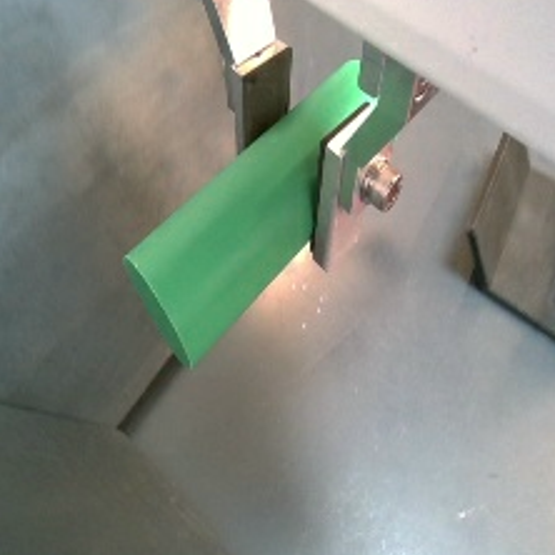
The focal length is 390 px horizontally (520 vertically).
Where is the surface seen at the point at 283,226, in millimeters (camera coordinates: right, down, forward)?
(2, -13, 130)

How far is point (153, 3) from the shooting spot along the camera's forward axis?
24.1 centimetres

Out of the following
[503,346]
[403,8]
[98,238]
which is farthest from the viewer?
[503,346]

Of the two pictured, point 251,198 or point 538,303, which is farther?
point 538,303

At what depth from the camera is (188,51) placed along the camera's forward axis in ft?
0.832

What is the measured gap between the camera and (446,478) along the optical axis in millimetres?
220

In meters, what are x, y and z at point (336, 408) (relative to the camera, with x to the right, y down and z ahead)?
(0.035, 0.059, 0.235)

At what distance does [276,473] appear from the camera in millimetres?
216

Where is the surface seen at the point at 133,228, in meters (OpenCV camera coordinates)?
(-0.083, -0.021, 0.225)

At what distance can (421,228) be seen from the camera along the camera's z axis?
0.306 meters

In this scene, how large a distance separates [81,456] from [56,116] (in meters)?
0.131

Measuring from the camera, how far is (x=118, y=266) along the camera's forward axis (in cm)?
21.9

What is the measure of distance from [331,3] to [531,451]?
236 millimetres

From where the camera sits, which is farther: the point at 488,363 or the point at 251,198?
the point at 488,363

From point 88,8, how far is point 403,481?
26.6cm

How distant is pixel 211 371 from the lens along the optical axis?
241 millimetres

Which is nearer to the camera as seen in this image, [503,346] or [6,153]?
[6,153]

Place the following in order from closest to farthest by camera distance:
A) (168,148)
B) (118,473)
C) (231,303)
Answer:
1. (231,303)
2. (118,473)
3. (168,148)

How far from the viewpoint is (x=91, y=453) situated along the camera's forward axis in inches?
7.39

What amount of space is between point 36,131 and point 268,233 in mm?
147

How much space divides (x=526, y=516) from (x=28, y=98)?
31.1 centimetres

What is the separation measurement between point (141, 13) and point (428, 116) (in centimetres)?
26.3

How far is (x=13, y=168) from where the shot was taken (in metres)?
0.190
